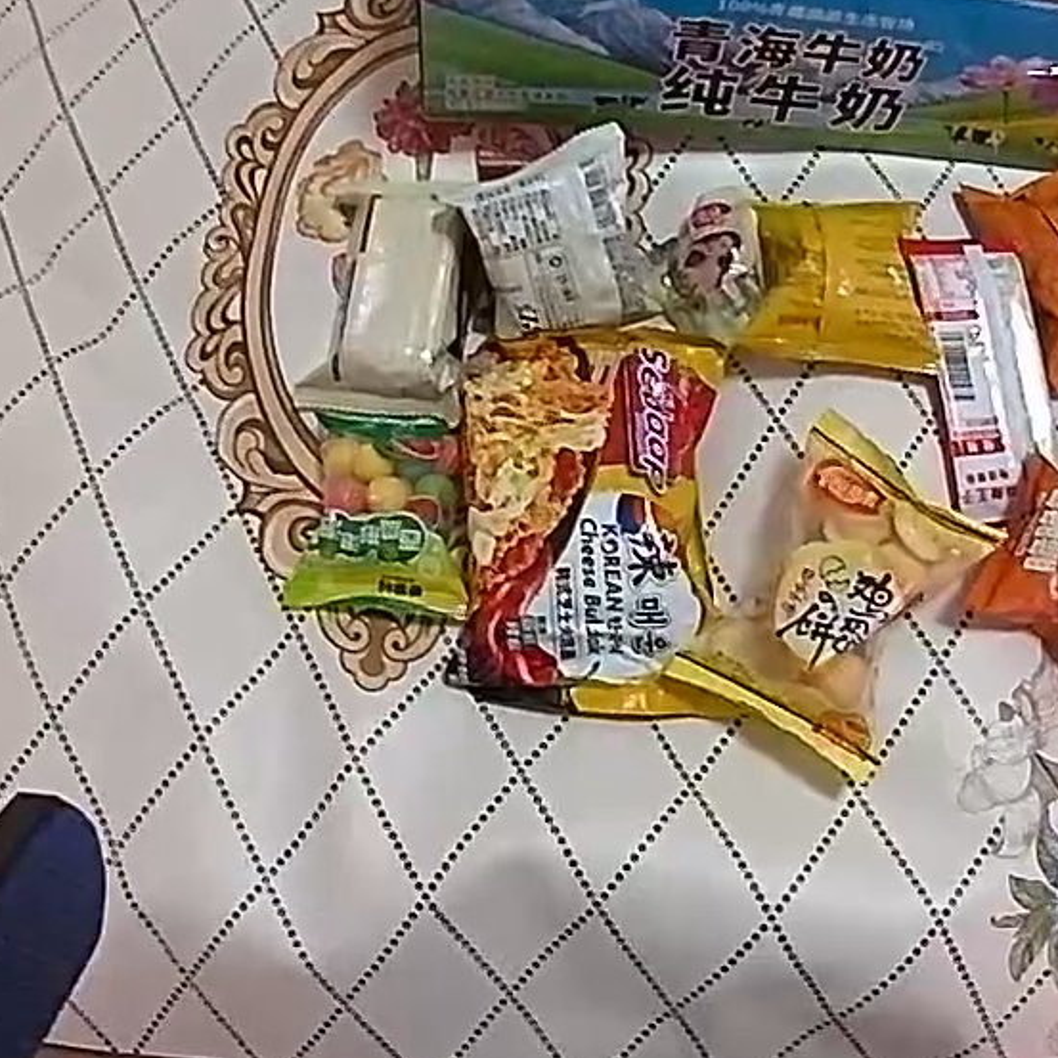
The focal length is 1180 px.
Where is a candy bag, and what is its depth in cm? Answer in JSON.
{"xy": [375, 530], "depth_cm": 37.2}
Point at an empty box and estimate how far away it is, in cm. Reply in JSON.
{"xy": [785, 79], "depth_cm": 37.8}
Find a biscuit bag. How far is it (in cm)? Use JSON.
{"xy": [835, 580], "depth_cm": 35.7}
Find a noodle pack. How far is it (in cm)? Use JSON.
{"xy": [584, 513], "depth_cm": 37.0}
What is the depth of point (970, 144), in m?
0.402
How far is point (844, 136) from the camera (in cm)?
40.2
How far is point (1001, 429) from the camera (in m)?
0.369
